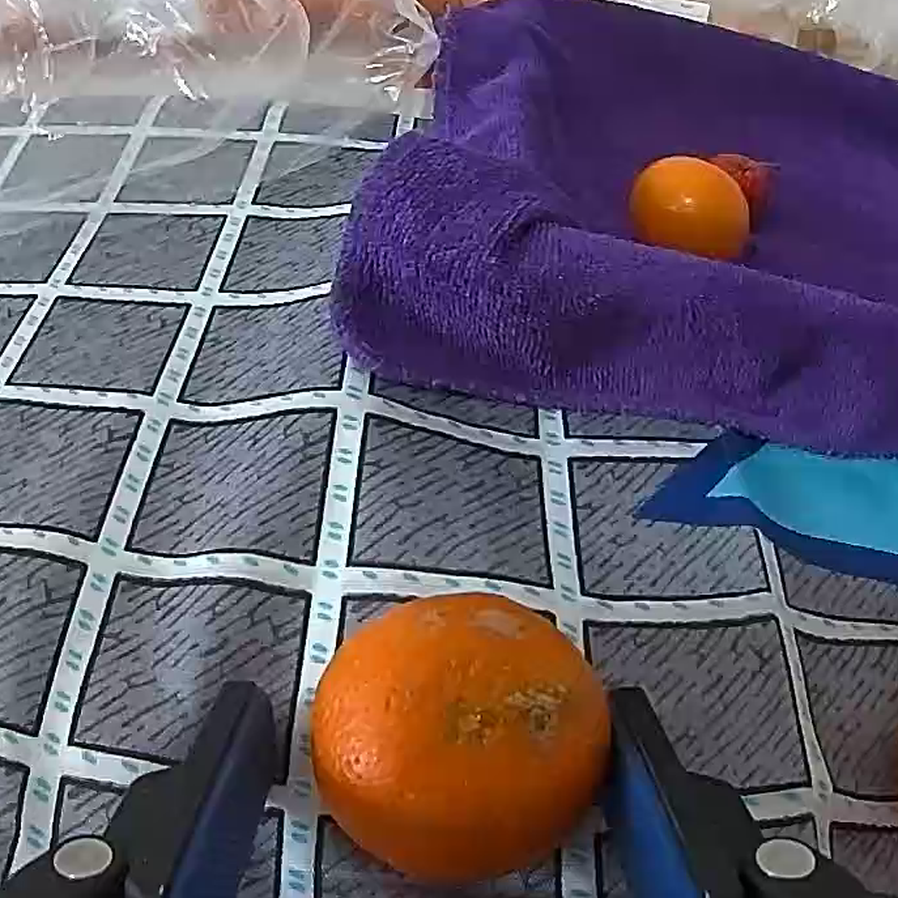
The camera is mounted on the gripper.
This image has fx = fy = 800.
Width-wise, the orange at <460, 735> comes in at 4.0 cm.
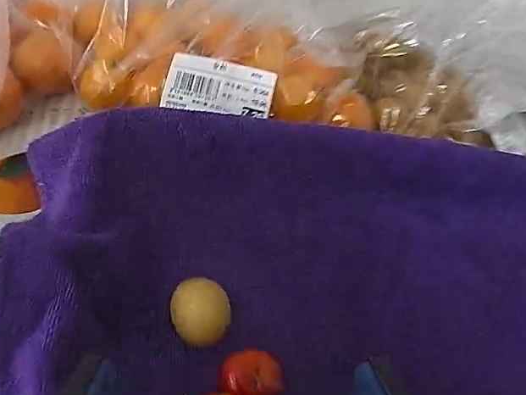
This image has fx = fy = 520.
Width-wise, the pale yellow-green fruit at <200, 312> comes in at 2.3 cm.
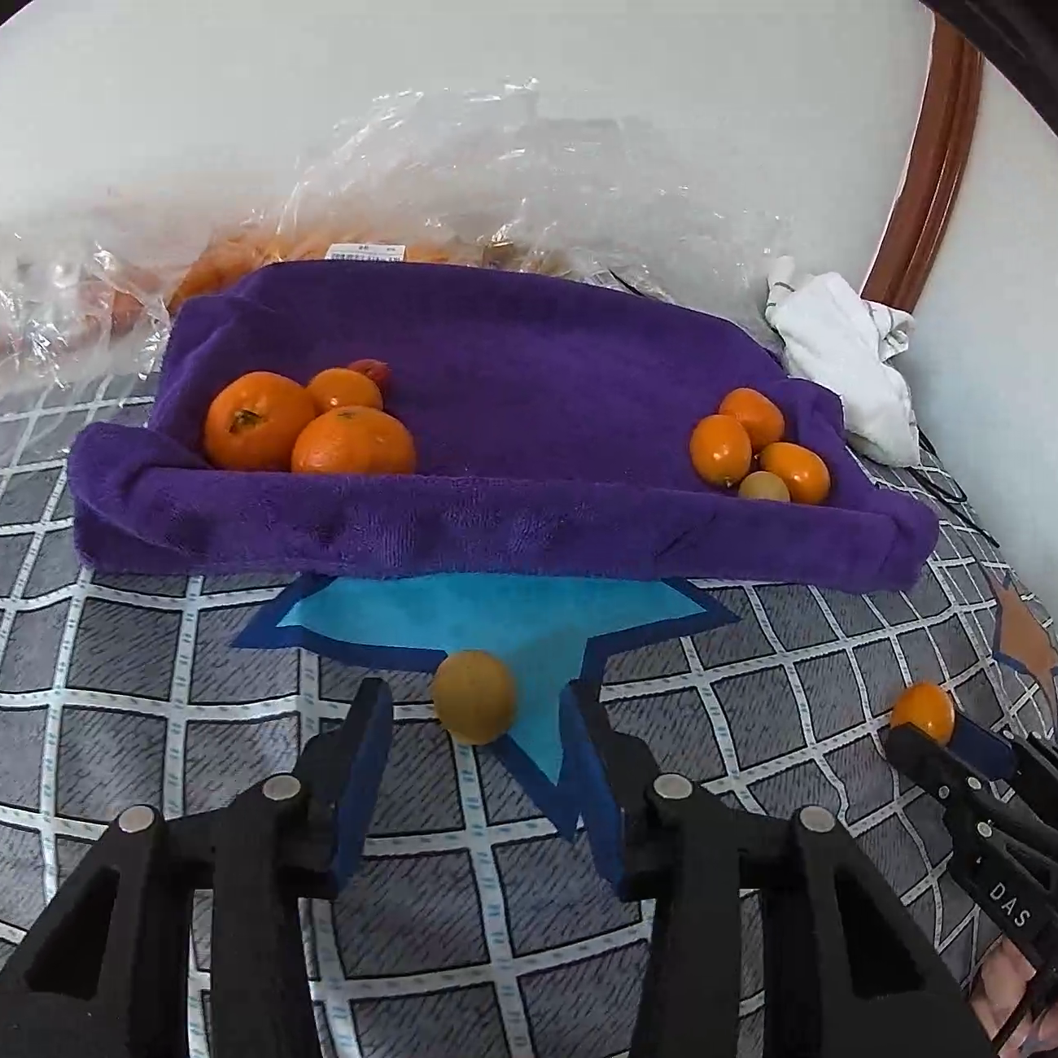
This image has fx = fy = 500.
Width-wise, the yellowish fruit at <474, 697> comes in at 2.2 cm.
